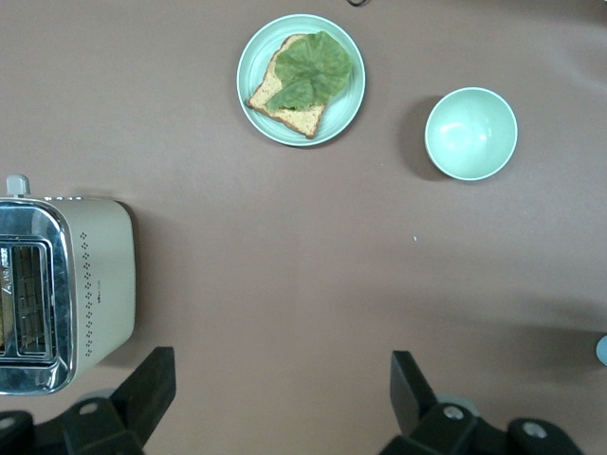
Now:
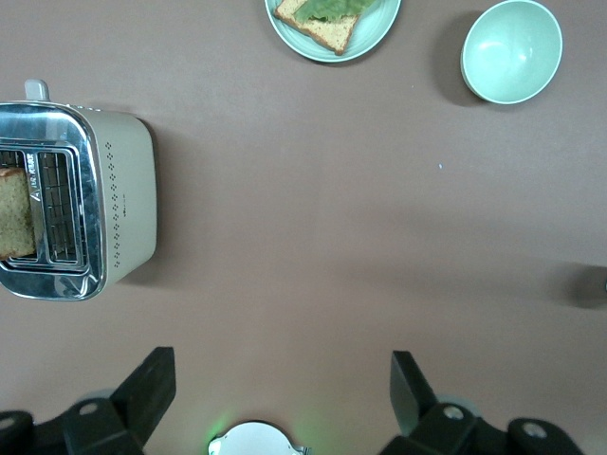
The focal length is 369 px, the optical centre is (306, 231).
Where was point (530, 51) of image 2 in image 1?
[489, 131]
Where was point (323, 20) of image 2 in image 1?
[293, 109]
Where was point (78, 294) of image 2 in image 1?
[45, 387]
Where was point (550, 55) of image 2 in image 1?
[508, 134]
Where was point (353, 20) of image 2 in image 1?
[321, 108]
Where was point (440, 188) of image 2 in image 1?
[417, 260]
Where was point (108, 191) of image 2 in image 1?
[81, 280]
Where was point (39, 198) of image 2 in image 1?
[10, 291]
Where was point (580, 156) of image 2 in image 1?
[551, 225]
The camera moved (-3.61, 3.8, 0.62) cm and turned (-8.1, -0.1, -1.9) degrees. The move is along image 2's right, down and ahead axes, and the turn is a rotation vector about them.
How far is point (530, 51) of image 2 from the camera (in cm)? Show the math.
Same point in image 1: (489, 131)
Lens distortion: small
Without the rotation = (489, 131) rotated by (8.1, 0.1, 1.9) degrees = (503, 79)
Parallax in y = 79 - 51 = 28 px
Pixels from centre = 79 - 231 = -152 px
Depth = (focal length * move down - pixels from centre * move ahead) / parallax = (369 * 3.8 - (-152) * 0.62) / 28 = (1402.2 - (-94.24)) / 28 = 1496.44 / 28 = 53.4 cm
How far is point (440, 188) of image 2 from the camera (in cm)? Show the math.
Same point in image 1: (417, 260)
Lens distortion: small
Without the rotation = (417, 260) rotated by (8.1, 0.1, 1.9) degrees = (417, 211)
Parallax in x = 417 - 440 = -23 px
Pixels from centre = 417 - 306 = 111 px
Depth = (focal length * move right - pixels from centre * move ahead) / parallax = (369 * (-3.61) - 111 * 0.62) / (-23) = (-1332.09 - 68.82) / (-23) = -1400.91 / (-23) = 60.9 cm
